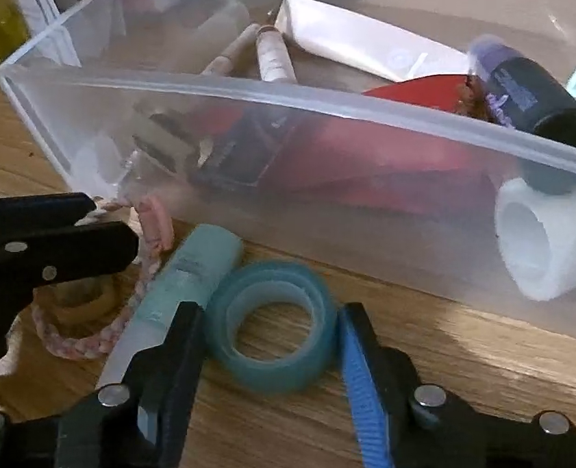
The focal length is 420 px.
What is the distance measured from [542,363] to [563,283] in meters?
0.032

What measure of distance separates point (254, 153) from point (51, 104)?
0.078m

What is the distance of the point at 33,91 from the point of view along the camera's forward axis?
12.1cm

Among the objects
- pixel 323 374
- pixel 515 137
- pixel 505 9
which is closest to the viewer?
pixel 515 137

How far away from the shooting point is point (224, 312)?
127 millimetres

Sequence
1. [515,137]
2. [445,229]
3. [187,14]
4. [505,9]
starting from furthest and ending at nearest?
[187,14], [505,9], [445,229], [515,137]

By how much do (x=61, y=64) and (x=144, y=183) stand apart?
6.2cm

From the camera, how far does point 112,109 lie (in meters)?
0.115

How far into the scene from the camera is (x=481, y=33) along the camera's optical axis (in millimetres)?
194

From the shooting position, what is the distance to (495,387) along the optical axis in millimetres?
114

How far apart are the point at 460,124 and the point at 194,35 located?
184 mm

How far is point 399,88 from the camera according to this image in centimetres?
16.2

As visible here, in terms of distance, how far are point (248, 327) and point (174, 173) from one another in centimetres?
5.6

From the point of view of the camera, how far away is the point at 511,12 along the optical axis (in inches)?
6.90

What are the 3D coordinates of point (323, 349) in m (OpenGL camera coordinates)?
(0.010, -0.033, -0.117)

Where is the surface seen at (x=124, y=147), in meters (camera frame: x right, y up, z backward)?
(-0.055, 0.029, -0.133)

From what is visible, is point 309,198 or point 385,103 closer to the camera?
point 385,103

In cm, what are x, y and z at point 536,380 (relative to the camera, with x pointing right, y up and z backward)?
(7.9, -4.7, -11.2)

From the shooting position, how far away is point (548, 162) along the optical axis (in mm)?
70

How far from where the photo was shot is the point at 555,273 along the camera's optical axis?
0.098 meters

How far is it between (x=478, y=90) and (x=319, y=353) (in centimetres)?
11.0

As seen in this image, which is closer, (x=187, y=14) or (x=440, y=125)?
(x=440, y=125)

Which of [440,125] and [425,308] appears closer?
[440,125]
